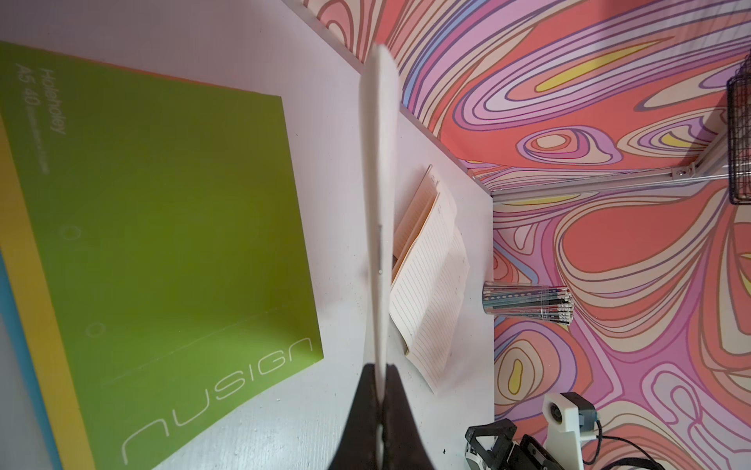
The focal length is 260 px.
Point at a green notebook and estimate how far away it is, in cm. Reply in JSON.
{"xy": [162, 244], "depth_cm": 15.3}
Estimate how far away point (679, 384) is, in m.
0.578
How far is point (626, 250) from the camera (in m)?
0.668
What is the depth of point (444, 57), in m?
0.367
